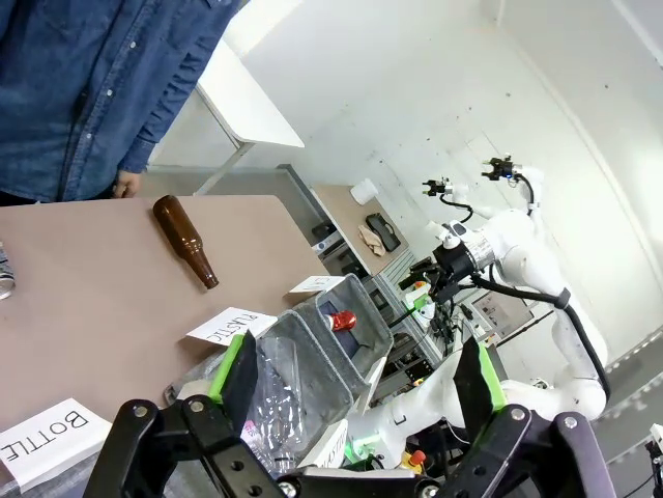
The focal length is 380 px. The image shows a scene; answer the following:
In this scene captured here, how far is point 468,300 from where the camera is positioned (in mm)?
2773

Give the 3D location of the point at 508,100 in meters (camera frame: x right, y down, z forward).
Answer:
(1.599, -1.395, 2.947)

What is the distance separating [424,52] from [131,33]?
10.983 feet

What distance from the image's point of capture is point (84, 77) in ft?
1.404

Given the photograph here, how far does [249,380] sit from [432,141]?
348.5 centimetres

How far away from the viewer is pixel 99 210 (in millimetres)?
564

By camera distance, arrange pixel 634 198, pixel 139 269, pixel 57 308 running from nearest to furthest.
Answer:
1. pixel 57 308
2. pixel 139 269
3. pixel 634 198

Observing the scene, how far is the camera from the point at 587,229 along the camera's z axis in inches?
114.32

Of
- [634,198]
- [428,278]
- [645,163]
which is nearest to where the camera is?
[428,278]

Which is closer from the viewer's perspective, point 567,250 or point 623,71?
point 623,71

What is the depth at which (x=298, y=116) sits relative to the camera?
3155mm

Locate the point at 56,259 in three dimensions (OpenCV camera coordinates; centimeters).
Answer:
(-40.1, 0.8, 44.5)

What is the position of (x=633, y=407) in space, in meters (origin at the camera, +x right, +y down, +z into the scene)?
(2.691, 1.358, 2.358)

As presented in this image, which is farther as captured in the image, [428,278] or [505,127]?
[505,127]

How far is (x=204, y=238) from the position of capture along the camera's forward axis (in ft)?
2.501

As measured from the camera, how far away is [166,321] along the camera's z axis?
1.850 feet

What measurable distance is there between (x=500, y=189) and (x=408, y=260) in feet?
4.374

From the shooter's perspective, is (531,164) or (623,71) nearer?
(623,71)

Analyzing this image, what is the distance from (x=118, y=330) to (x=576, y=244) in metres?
3.595

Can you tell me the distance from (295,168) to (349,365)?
10.923 ft

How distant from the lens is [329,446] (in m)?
0.550

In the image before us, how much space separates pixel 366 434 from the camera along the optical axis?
0.911 meters

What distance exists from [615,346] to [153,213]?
4.099 m
